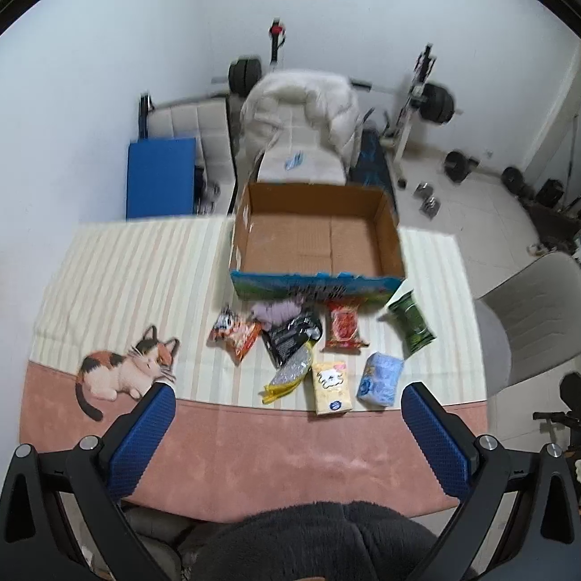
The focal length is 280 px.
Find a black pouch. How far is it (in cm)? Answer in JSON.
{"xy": [292, 337], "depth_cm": 51.9}
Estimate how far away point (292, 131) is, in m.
1.212
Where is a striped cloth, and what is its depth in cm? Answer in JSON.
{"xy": [129, 268], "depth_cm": 61.1}
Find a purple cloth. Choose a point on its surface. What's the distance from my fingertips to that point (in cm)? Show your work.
Where the fingertips would meet: at (286, 374), depth ≈ 13.1 cm
Purple cloth: at (277, 310), depth ≈ 52.5 cm
Forward = object depth − fingertip depth = 52.5 − 13.1 = 39.4 cm
Right of the fingertips ≈ -1.8 cm
Down from the fingertips ≈ -1.9 cm
Straight-line distance = √(forward² + right² + down²) = √(39.4² + (-1.8)² + (-1.9)²) = 39.5 cm
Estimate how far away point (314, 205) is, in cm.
63.4
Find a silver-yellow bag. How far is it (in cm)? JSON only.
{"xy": [289, 373], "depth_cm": 48.1}
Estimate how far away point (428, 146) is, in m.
1.904
